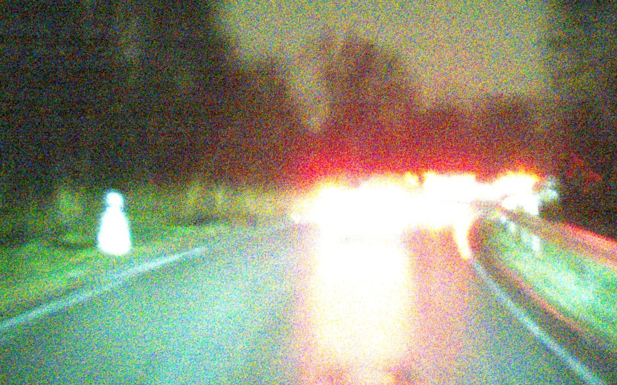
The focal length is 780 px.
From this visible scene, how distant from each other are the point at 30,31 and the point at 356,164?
22.7ft

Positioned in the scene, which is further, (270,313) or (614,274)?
(614,274)

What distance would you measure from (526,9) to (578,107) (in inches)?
556

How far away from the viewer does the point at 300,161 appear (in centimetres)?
4183

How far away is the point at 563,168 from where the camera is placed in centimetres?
2731

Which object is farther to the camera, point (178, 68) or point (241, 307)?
point (178, 68)

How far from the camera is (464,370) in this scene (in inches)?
244

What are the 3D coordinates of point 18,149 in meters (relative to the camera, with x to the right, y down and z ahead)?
(-6.06, -0.86, 16.47)

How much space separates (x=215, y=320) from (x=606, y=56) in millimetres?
30391

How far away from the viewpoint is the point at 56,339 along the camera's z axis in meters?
7.05

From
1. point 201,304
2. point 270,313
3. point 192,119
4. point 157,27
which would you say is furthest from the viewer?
point 192,119

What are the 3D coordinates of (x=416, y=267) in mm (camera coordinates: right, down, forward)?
(1685, 1117, 12193)

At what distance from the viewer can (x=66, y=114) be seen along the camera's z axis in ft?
77.4

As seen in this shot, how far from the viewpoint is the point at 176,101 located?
27.3 meters

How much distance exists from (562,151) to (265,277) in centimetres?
1938

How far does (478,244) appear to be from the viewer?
16396 mm

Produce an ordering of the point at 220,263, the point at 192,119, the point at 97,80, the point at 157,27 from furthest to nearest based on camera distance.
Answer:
the point at 192,119 → the point at 97,80 → the point at 157,27 → the point at 220,263

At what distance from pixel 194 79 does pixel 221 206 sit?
1285 centimetres

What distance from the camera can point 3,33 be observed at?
49.5 feet

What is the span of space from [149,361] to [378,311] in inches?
120

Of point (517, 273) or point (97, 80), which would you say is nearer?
point (517, 273)

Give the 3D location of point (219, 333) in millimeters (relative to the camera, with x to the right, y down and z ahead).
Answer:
(-843, 1268, 7440)

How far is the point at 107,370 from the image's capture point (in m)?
6.01
